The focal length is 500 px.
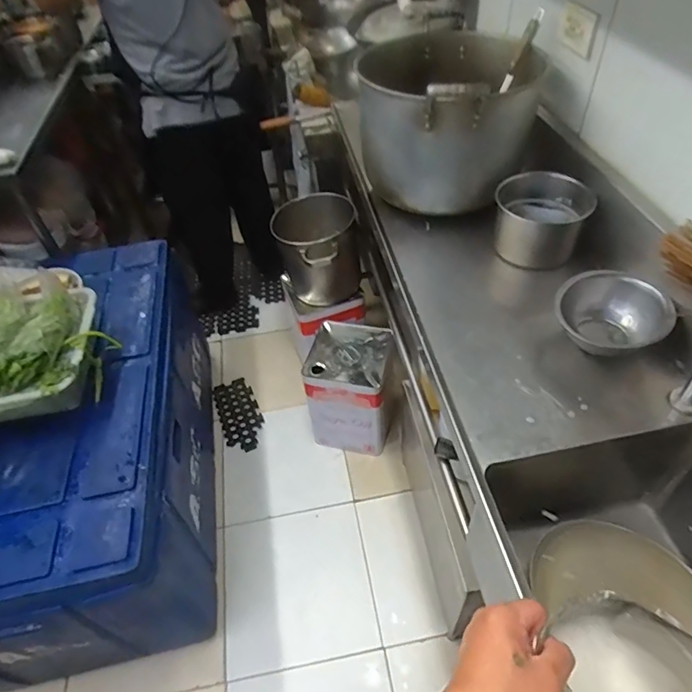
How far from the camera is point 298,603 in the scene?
133.6 centimetres

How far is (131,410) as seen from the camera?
1116 mm

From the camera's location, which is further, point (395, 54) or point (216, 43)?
point (216, 43)

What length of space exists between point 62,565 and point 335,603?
27.93 inches

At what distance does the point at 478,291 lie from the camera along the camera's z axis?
42.73 inches

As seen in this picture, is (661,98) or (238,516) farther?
(238,516)

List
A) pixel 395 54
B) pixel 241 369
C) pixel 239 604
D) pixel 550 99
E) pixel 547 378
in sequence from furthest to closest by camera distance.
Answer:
pixel 241 369 → pixel 239 604 → pixel 395 54 → pixel 550 99 → pixel 547 378

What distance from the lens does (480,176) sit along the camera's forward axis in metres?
1.000

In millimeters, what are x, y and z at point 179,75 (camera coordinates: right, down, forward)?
(-468, -759, 1404)

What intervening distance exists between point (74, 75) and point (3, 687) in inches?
70.11

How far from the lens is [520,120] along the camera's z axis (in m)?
0.940

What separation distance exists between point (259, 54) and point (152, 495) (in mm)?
1744

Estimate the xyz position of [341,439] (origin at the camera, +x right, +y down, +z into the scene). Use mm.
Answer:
(-13, 289, 1552)

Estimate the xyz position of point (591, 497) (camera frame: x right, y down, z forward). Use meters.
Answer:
(0.434, 0.268, 0.884)

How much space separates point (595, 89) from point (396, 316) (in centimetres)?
61.1

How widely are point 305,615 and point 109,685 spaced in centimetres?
48.9

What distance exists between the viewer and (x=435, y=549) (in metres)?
1.402

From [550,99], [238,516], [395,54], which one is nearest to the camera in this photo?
[550,99]

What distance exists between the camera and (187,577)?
1078 millimetres

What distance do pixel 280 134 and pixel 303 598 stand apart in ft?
6.291

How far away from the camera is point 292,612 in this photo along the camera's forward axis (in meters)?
1.322

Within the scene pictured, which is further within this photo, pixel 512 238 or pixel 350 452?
pixel 350 452

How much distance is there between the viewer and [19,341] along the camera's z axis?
3.319 feet
